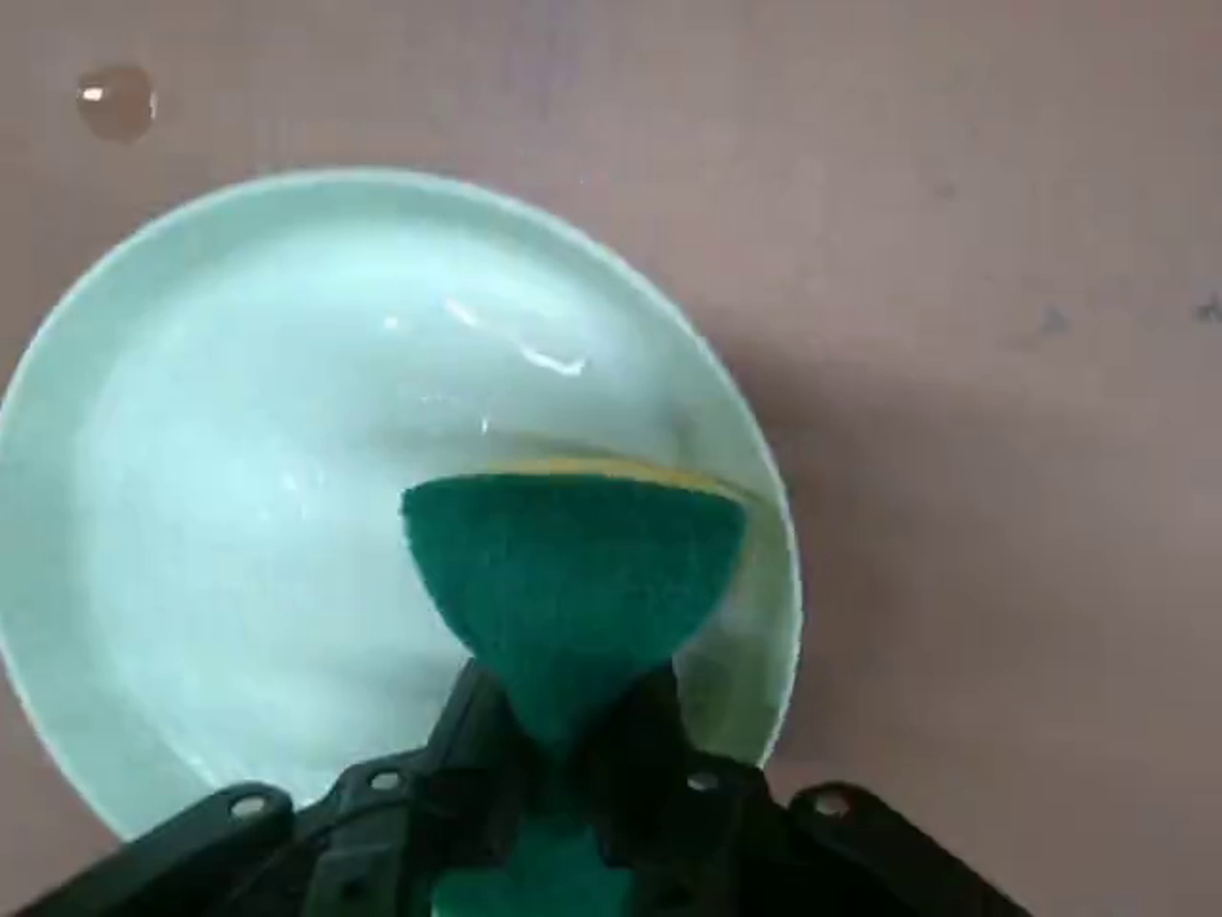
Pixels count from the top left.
Does the droplet measure wider than 3 centimeters across? Return JSON.

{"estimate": false}

